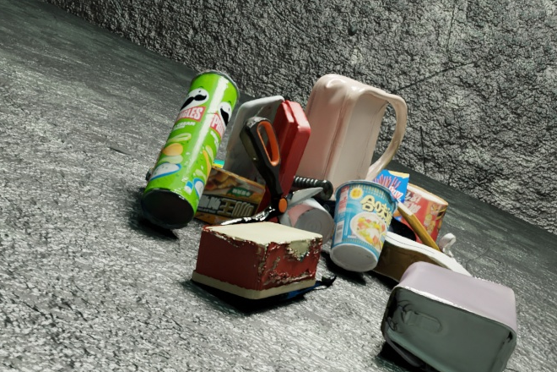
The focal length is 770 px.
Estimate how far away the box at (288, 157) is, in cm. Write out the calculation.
Edges: (277, 105), (273, 205)
Real size across the view ≈ 14.3 cm
Size in pixels = sqrt((277 - 273)^2 + (205 - 105)^2) = 100 px
Depth = focal length * real size / size in pixels = 770 * 14.3 / 100 = 110.1 cm
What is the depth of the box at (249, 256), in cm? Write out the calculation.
Edges: (197, 249), (317, 272)
Real size across the view ≈ 13.8 cm
Size in pixels = sqrt((317 - 197)^2 + (272 - 249)^2) = 122 px
Depth = focal length * real size / size in pixels = 770 * 13.8 / 122 = 87.1 cm
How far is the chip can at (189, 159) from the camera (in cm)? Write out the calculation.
Edges: (216, 71), (159, 226)
Real size across the view ≈ 21.7 cm
Size in pixels = sqrt((216 - 159)^2 + (226 - 71)^2) = 165 px
Depth = focal length * real size / size in pixels = 770 * 21.7 / 165 = 101.3 cm
